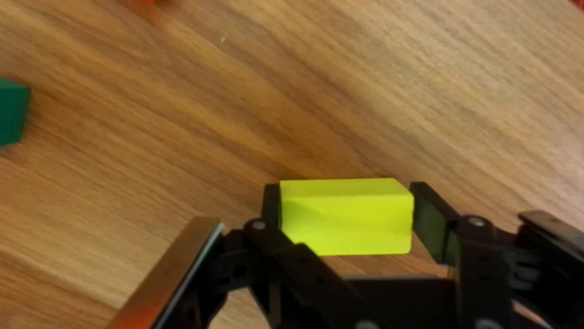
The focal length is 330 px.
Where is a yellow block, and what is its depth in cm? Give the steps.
Position in the image: (346, 224)
Endpoints: (346, 179), (347, 255)
Span in pixels = √((347 − 346)² + (255 − 179)²) = 76 px
Physical span ≈ 3.7 cm
Depth = focal length × physical span ÷ span in pixels = 330 × 3.7 ÷ 76 = 16.1 cm
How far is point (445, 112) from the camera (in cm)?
16.7
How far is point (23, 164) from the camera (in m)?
0.172
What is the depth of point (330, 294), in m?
0.079
